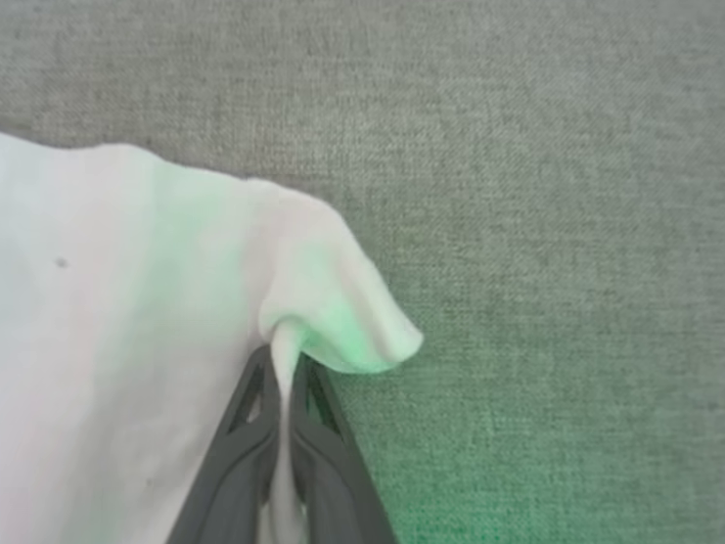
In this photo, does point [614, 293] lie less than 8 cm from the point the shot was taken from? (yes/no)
no
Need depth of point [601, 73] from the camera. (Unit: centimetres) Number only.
13.8
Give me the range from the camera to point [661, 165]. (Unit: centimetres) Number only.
13.4
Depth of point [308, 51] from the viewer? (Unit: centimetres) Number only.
12.6
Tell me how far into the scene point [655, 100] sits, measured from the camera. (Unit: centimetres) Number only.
13.9
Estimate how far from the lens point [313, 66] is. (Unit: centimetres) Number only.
12.5
